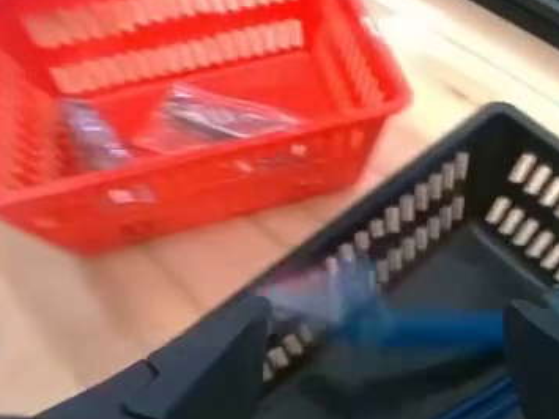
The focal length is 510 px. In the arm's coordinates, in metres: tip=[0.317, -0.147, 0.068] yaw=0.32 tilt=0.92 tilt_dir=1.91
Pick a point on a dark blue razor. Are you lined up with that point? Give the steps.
Dark blue razor: at (438, 330)
Going straight down, the gripper lands at: (382, 404)
Error right in the picture ≈ 0.021 m
Error up in the picture ≈ 0.025 m
Picture right, in the arm's axes = (cos(yaw), sin(yaw)) = (cos(0.32), sin(0.32)) = (0.949, 0.315)
Picture up, in the arm's axes = (-sin(yaw), cos(yaw)) = (-0.315, 0.949)
Move = error right × picture right + error up × picture up = 0.021 × (0.949, 0.315) + 0.025 × (-0.315, 0.949) = (0.012, 0.030) m
Goal = tip + move = (0.317, -0.147) + (0.012, 0.030) = (0.329, -0.117) m
Distance to move = √(0.012² + 0.030²) = 0.032 m
Lined up (within 0.02 m)? 0.032 ≥ 0.02, so no
